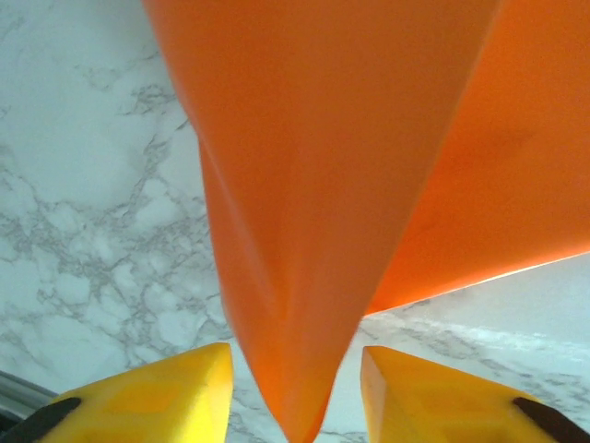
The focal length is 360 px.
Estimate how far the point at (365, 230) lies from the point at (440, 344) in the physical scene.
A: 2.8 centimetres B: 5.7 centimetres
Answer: B
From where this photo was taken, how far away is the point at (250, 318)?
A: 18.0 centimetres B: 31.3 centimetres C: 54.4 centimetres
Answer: A
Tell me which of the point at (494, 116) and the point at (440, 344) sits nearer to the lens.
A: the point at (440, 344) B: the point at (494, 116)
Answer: B
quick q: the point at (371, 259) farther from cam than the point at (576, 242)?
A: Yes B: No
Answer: A
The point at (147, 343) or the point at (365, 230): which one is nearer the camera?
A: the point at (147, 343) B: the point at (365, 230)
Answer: B
